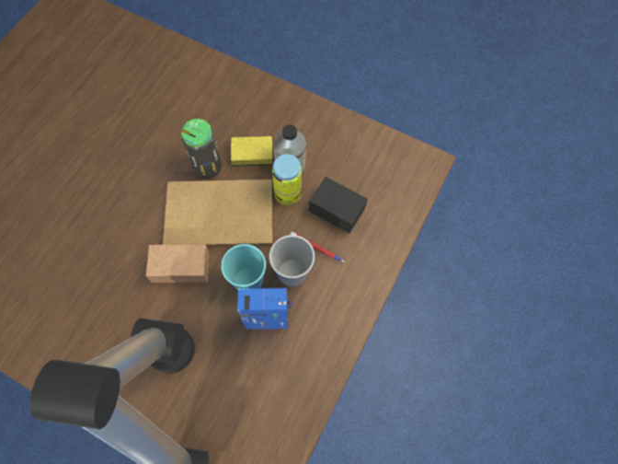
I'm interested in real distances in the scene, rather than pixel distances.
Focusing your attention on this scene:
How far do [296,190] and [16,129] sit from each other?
712 millimetres

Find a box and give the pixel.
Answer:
(337, 204)

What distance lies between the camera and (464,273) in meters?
1.883

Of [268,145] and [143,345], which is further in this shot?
[268,145]

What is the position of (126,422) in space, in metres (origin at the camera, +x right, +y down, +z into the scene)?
(-0.240, 0.250, 0.644)

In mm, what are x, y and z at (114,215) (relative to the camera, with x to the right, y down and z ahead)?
(-438, -36, 1101)

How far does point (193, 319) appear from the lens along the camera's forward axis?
40.14 inches

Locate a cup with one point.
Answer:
[244,267]

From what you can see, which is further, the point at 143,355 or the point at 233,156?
the point at 233,156

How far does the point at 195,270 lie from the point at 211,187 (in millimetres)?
207

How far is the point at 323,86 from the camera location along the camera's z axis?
218.7 cm

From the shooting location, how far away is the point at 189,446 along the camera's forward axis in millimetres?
930

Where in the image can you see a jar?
(201, 148)

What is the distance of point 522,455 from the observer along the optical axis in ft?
5.434

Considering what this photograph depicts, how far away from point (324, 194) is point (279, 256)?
0.553 feet

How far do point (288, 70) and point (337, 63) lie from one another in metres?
0.227

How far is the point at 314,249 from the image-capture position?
1079 mm

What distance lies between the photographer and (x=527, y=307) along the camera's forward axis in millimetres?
1842

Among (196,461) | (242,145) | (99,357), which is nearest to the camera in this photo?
(99,357)

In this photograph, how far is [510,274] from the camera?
6.189 ft
